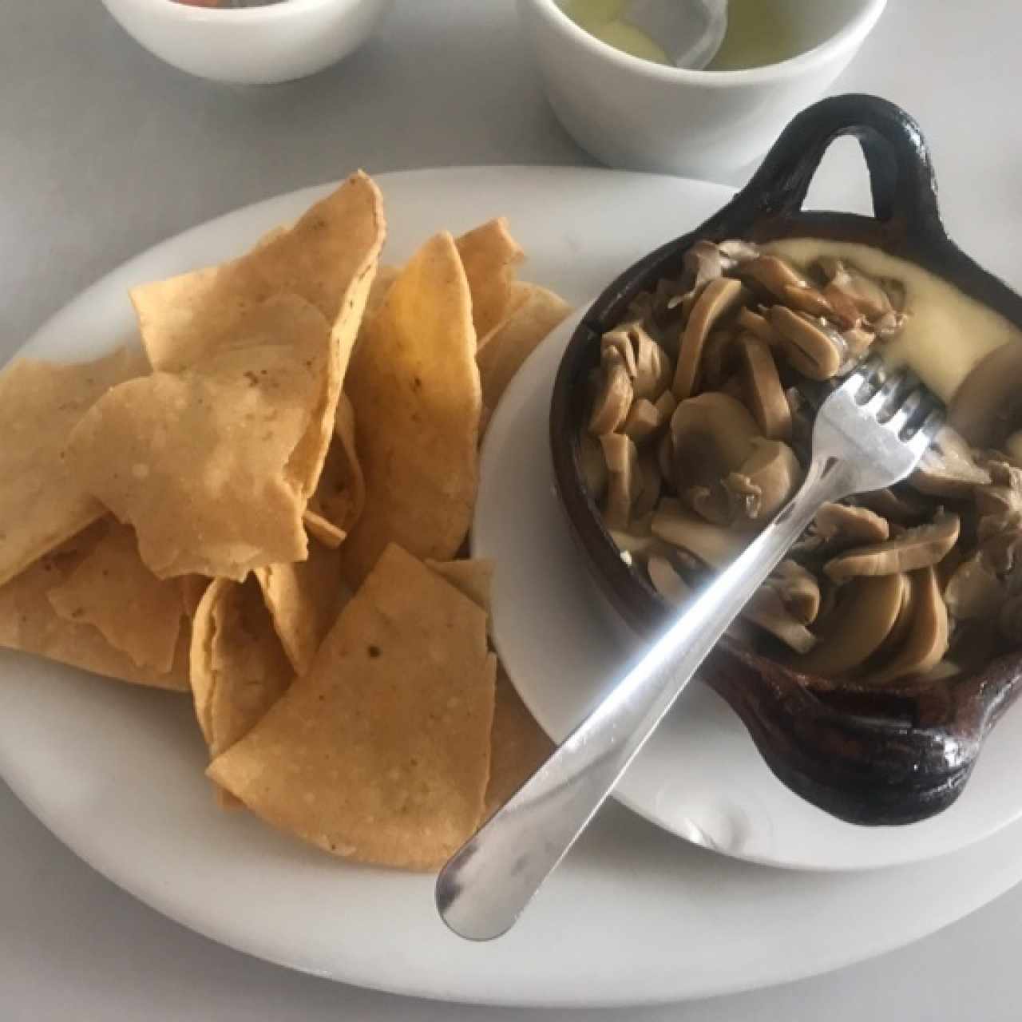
Which one's nearer, the fried corn tortilla piece at <418, 415> or the metal fork? -> The metal fork.
How far is the spot at <153, 193> from the sliced mushroom at <898, 551>? -> 28.2 cm.
Can you tell how far the spot at <153, 193> is from the camera? -> 59.8 cm.
Looking at this photo, what's the depth of the sliced mushroom at <898, 551>? -> 44.7 cm.
Report the depth value at the spot at <45, 724>. -> 48.4 cm.
i need the depth for the spot at <200, 592> -> 48.6 cm.
